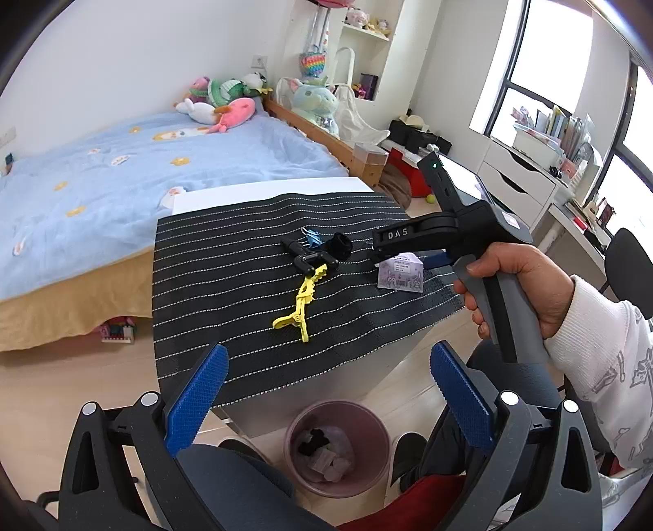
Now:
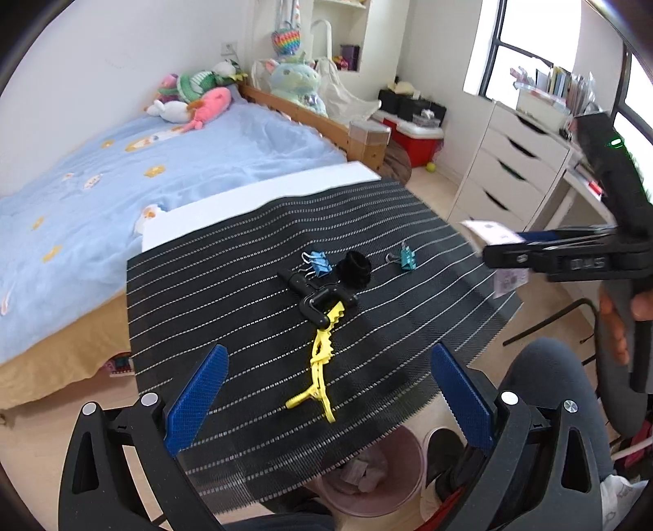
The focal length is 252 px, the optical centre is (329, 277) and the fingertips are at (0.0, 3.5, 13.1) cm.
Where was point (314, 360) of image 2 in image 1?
[299, 296]
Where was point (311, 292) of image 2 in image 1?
[304, 253]
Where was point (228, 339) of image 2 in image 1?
[236, 279]
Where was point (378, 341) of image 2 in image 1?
[350, 295]
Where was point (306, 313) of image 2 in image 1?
[298, 264]
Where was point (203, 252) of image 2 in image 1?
[223, 221]
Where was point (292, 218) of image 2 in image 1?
[297, 208]
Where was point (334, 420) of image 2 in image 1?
[308, 341]
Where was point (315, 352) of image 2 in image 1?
[301, 292]
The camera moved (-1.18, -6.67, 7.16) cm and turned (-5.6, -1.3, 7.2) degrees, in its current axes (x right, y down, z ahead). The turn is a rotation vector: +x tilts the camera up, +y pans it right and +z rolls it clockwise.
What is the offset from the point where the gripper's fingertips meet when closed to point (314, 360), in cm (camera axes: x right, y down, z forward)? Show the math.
Same point in image 1: (299, 296)
Lens distortion: small
Without the rotation = (299, 296) rotated by (5.6, 1.3, -7.2) degrees = (306, 275)
Disparity in y = 275 - 360 = -85 px
Pixels from centre = 275 - 277 = -2 px
Depth = (focal length · move down - pixels from centre · move ahead) / disparity = (252 · (-6.67) - (-2) · 7.16) / (-85) = (-1680.84 - (-14.32)) / (-85) = -1666.52 / (-85) = 19.6 cm
Right of the camera ≈ -1.2 cm
Down from the camera ≈ 6.8 cm
Offset = (right, down, depth) - fingertips = (-1.2, 6.8, 19.6) - (0.0, 3.5, 13.1) = (-1.2, 3.3, 6.5) cm
If I closed now, would that point be between the fingertips? no
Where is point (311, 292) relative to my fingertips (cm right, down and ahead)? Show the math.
Same point in image 1: (304, 253)
Lens distortion: small
Without the rotation = (304, 253) rotated by (5.6, 1.3, -7.2) degrees = (305, 231)
Disparity in y = 231 - 292 = -61 px
Pixels from centre = 231 - 277 = -46 px
Depth = (focal length · move down - pixels from centre · move ahead) / disparity = (252 · (-6.67) - (-46) · 7.16) / (-61) = (-1680.84 - (-329.36)) / (-61) = -1351.48 / (-61) = 22.2 cm
Right of the camera = (x - centre x) · depth / focal length = (311 - 329) · 22.2 / 252 = -1.6 cm
Down from the camera = (y - centre y) · depth / focal length = (292 - 277) · 22.2 / 252 = 1.3 cm
Offset = (right, down, depth) - fingertips = (-1.6, 1.3, 22.2) - (0.0, 3.5, 13.1) = (-1.6, -2.2, 9.1) cm
If I closed now, would that point be between the fingertips? no
